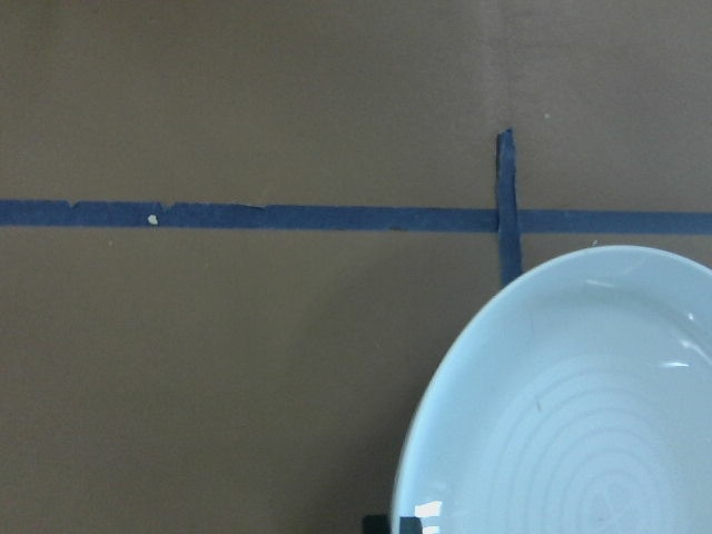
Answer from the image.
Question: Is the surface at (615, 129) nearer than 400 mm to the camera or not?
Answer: Yes.

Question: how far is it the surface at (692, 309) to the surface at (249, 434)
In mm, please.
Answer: 166

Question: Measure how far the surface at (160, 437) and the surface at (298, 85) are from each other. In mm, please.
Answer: 142

